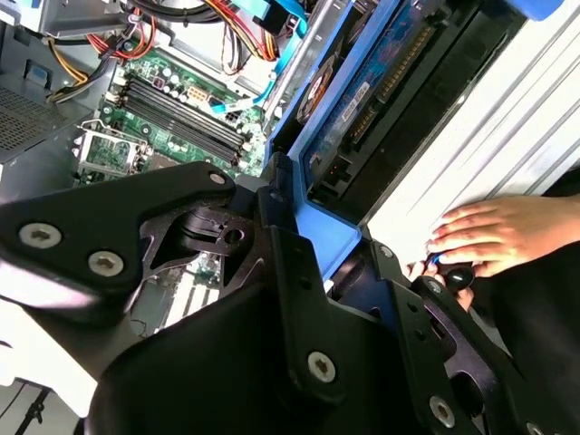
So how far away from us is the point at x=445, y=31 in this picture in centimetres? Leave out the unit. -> 11.5
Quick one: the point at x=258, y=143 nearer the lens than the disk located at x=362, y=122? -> Nope.
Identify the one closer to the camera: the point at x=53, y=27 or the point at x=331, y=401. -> point at x=331, y=401
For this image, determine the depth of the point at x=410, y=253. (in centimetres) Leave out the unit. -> 50.8
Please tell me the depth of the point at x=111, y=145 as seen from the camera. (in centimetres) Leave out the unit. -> 40.7
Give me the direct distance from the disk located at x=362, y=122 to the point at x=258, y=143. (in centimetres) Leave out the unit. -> 28.4
